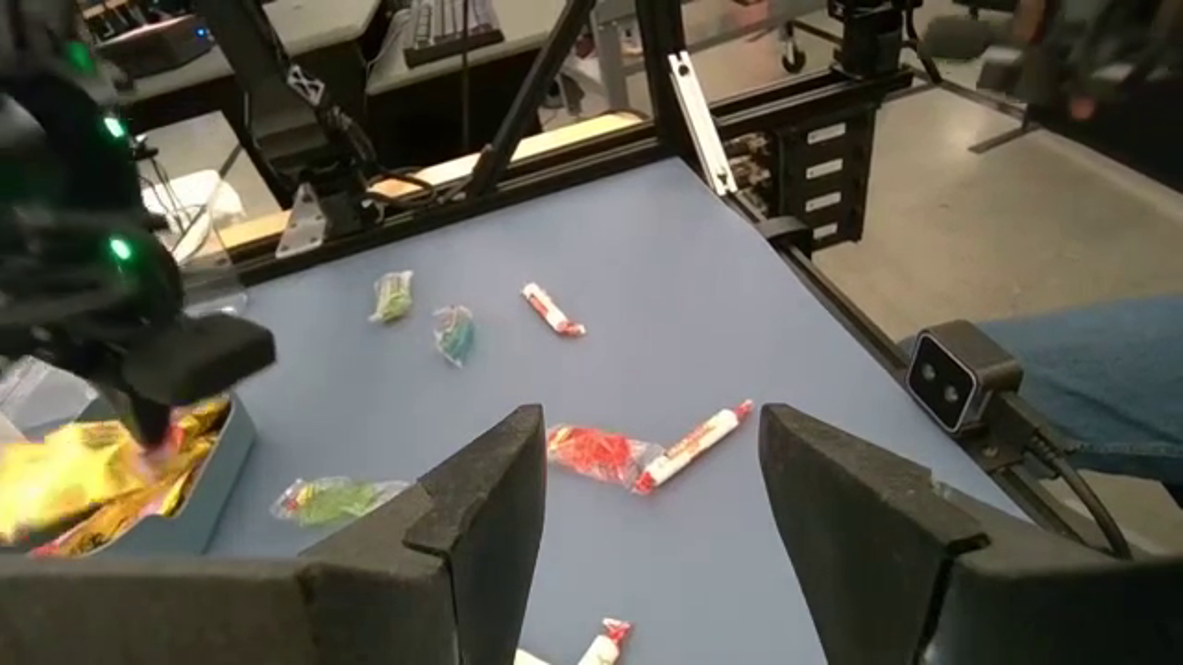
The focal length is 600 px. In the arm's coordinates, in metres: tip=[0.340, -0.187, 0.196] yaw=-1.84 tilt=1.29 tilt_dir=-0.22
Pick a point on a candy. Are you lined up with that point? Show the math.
Candy: at (725, 422)
Going straight down, the gripper lands: below the image
Error right in the image ≈ 0.035 m
Error up in the image ≈ 0.176 m
Image right, in the arm's axes = (cos(yaw), sin(yaw)) = (cos(-1.84), sin(-1.84)) = (-0.266, -0.964)
Image up, in the arm's axes = (-sin(yaw), cos(yaw)) = (0.964, -0.266)
Move = error right × image right + error up × image up = 0.035 × (-0.266, -0.964) + 0.176 × (0.964, -0.266) = (0.160, -0.081) m
New position = tip + move = (0.340, -0.187) + (0.160, -0.081) = (0.500, -0.268) m
Length of the move = √(0.160² + (-0.081)²) = 0.179 m
Lined up (within 0.02 m)? 0.179 ≥ 0.02, so no
